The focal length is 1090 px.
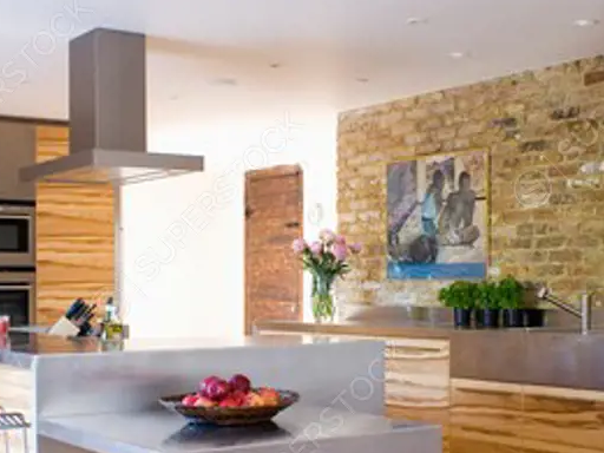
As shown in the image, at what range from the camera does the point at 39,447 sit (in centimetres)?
380

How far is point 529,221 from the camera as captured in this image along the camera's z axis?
6.69m

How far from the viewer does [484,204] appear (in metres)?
7.01

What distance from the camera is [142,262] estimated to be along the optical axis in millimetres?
11736

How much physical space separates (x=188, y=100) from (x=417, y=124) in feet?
5.35

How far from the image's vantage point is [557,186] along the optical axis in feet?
21.3

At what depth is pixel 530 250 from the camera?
6663mm

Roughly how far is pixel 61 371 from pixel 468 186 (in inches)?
154

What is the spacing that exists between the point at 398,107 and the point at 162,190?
440 cm

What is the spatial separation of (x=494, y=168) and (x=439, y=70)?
2.40 feet

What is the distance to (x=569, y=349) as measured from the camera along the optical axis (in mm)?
5338

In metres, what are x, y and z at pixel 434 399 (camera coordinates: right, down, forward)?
(0.75, 0.98, 6.14)

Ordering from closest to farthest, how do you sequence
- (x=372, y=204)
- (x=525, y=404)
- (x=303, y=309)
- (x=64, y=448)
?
1. (x=64, y=448)
2. (x=525, y=404)
3. (x=372, y=204)
4. (x=303, y=309)

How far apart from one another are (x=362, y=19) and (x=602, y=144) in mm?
1684

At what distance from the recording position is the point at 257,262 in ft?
33.0

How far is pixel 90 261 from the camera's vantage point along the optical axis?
8729mm

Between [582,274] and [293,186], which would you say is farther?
[293,186]

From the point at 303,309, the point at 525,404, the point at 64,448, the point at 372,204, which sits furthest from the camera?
the point at 303,309

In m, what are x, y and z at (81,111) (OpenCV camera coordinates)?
(-1.12, -0.58, 5.63)

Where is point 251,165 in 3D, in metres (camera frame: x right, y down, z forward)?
(-0.47, -0.56, 10.22)

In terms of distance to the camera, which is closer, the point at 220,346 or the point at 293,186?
the point at 220,346

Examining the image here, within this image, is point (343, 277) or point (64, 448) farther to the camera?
point (343, 277)

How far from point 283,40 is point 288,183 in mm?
3769
